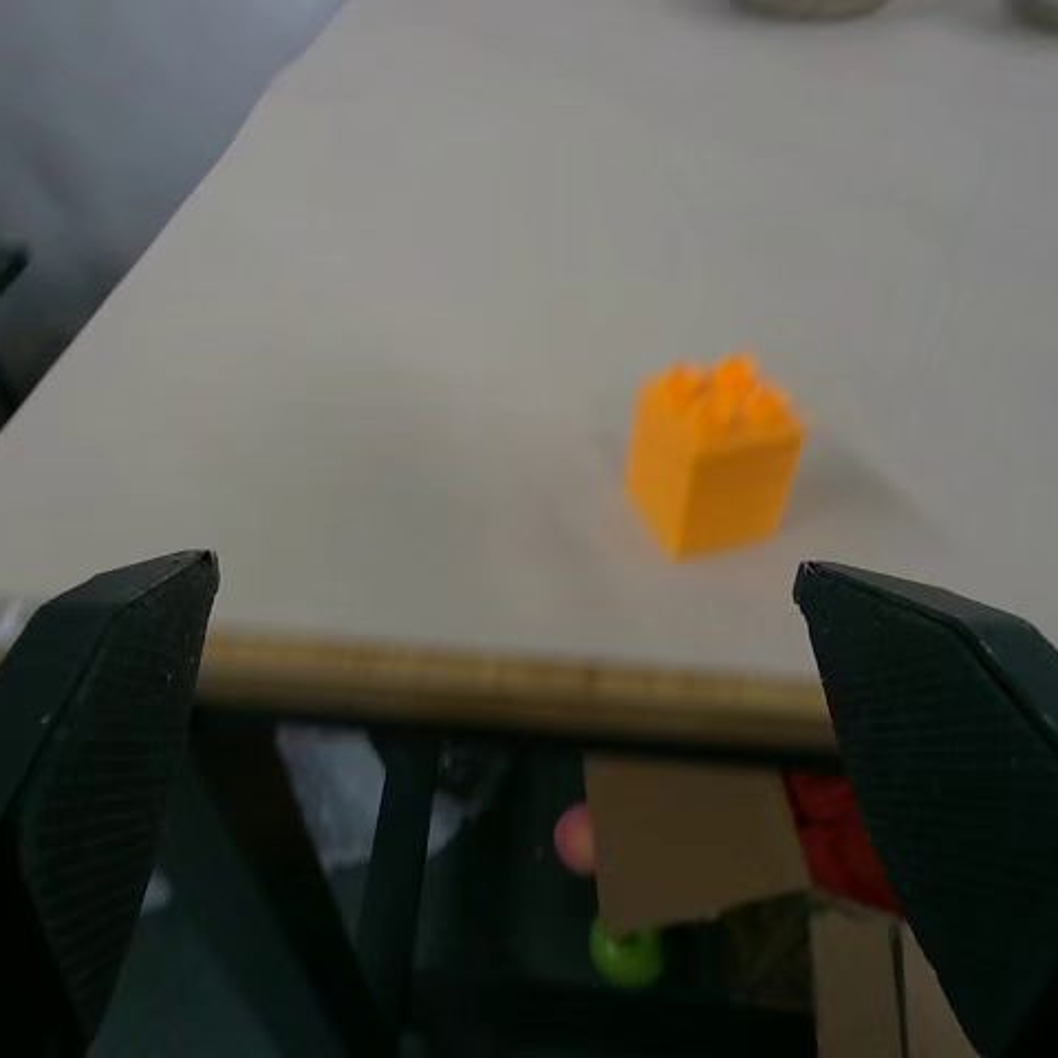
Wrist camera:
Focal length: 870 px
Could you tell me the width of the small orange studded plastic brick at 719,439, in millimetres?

50 mm or so.

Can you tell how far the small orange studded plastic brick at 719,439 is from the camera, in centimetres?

Roughly 20.9 cm.

